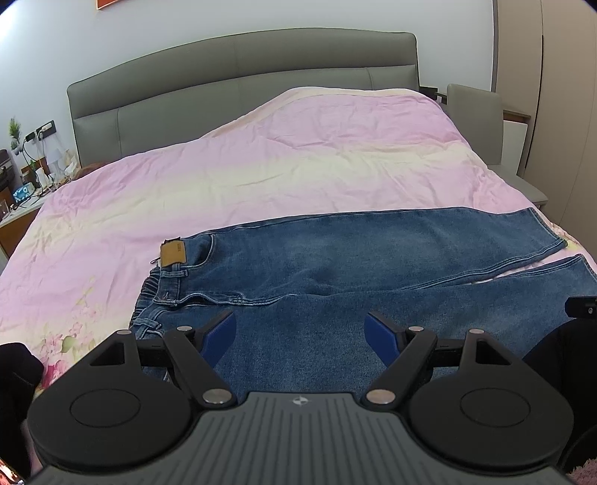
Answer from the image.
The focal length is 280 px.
Work out how much farther the grey headboard at <242, 70> lies from the camera than the spot at pixel <82, 378> does.
A) 55.5 centimetres B) 28.9 centimetres C) 106.8 centimetres
-> C
what depth is the pink duvet at <224, 179> at
A) 34.8 centimetres B) 168.4 centimetres C) 76.6 centimetres
-> C
Now find how far the spot at pixel <82, 378> is from the pink duvet at <224, 179>.
A) 76.5 centimetres B) 36.6 centimetres
-> A
